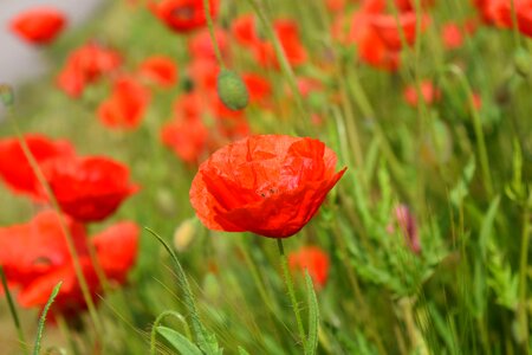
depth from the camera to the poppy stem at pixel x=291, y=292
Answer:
Around 49.5 cm
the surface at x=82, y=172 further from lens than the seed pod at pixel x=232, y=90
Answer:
Yes
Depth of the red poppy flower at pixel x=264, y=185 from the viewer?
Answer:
Around 52.4 cm
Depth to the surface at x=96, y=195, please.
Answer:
Around 70.8 cm
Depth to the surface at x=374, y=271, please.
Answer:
Around 61.3 cm
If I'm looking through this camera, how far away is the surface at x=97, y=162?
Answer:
Around 72.8 cm
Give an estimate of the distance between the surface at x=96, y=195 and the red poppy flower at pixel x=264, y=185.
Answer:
Around 20.8 cm
